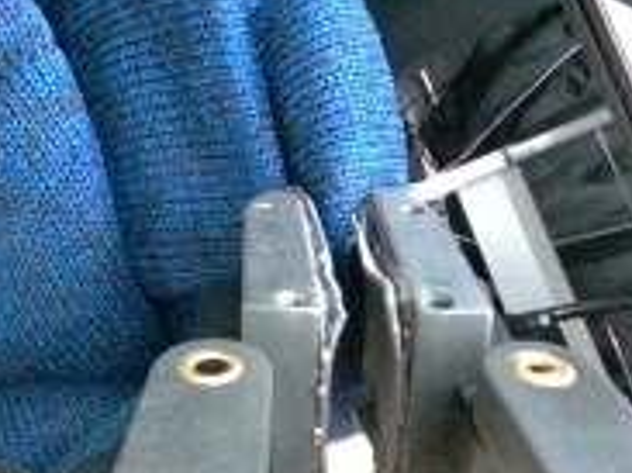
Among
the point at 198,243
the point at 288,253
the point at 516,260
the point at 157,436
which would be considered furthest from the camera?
the point at 516,260

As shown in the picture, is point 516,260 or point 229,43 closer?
point 229,43

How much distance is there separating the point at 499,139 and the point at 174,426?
2.134 m

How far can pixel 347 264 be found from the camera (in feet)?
0.391

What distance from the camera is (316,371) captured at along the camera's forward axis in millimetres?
82

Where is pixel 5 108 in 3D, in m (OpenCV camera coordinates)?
(-0.046, -0.019, 0.106)

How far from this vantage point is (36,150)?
108mm

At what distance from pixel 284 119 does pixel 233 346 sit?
0.190 ft

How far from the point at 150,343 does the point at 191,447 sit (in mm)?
64

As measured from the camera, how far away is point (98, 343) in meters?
0.116

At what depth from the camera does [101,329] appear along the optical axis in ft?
0.378

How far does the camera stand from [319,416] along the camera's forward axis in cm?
8.5

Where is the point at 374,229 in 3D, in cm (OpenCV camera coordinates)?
(0.8, -0.1, 10.9)

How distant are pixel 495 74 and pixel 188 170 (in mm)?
2093

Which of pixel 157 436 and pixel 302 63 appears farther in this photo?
pixel 302 63

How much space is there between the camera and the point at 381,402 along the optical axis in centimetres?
9.1

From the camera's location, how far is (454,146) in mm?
2211

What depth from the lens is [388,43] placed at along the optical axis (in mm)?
1987

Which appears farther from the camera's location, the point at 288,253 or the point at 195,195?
the point at 195,195

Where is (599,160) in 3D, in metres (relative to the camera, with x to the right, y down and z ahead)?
(0.728, -0.198, 1.980)

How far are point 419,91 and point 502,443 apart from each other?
2.271 m

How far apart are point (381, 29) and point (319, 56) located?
200.8 centimetres

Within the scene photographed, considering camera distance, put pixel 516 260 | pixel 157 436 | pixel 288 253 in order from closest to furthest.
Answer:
pixel 157 436 < pixel 288 253 < pixel 516 260
